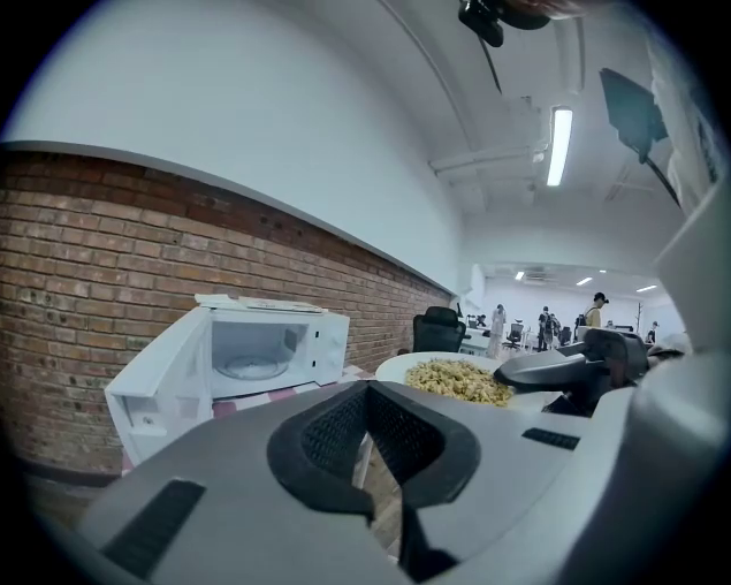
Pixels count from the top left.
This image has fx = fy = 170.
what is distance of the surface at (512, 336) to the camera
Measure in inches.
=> 197.0 inches
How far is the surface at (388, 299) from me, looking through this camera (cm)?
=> 150.5 centimetres
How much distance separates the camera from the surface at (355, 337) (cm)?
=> 122.2 centimetres
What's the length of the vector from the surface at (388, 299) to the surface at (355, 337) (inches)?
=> 18.7 inches
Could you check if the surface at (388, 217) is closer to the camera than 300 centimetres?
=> yes
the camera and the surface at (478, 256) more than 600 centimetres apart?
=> no
